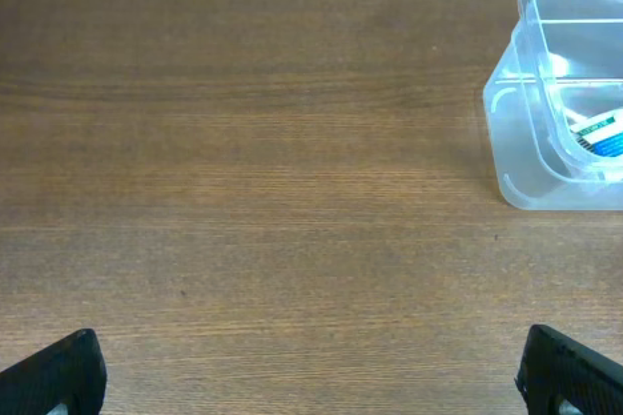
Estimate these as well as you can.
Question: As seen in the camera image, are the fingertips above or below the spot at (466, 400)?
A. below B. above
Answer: B

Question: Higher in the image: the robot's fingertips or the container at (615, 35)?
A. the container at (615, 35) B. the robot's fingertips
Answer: A

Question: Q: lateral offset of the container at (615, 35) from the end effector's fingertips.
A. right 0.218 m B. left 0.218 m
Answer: A

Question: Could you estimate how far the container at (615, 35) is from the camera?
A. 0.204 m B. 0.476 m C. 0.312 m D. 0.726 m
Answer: C

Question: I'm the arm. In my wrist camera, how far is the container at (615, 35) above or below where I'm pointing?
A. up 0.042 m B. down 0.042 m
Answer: A

